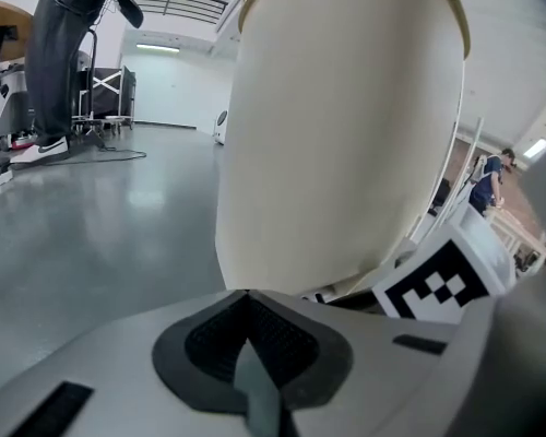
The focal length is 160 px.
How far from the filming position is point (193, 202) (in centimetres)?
40.4

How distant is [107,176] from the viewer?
1.232ft

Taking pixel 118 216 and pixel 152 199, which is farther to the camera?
pixel 152 199

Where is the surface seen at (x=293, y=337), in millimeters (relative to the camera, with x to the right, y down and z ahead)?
(11, 54, 68)

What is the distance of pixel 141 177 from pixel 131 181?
5.4cm

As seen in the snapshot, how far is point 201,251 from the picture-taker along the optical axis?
0.266 meters

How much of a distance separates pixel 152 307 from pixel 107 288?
7.1cm

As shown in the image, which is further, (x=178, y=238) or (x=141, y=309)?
(x=178, y=238)

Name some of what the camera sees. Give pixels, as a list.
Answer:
- person [68,26]

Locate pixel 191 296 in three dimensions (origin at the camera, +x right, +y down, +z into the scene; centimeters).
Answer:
(-10.3, 10.5, 18.9)

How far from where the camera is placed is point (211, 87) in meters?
3.229

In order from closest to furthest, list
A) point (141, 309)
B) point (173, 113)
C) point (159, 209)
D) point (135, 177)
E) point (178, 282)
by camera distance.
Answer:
1. point (141, 309)
2. point (178, 282)
3. point (159, 209)
4. point (135, 177)
5. point (173, 113)

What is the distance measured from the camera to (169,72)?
8.498ft

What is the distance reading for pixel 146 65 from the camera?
221.9 cm

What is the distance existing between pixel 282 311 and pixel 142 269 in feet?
0.741

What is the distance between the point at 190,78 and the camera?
9.483ft

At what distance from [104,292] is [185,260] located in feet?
0.418

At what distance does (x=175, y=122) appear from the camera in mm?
3220
